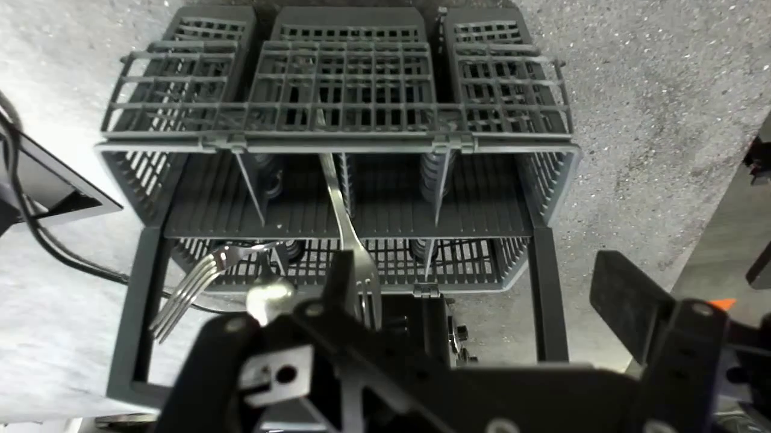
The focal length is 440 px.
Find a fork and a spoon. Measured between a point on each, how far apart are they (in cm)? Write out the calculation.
Fork: pixel (226, 256), depth ≈ 25.8 cm
Spoon: pixel (271, 293), depth ≈ 30.5 cm
Difference across the image ≈ 3.3 cm
Depth difference = 30.5 − 25.8 = 4.7 cm
Straight-line distance = √(difference across the image² + depth difference²) = √(3.3² + 4.7²) = 5.7 cm
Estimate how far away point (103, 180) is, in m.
0.40
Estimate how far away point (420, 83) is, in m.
0.22
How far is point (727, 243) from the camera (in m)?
1.69
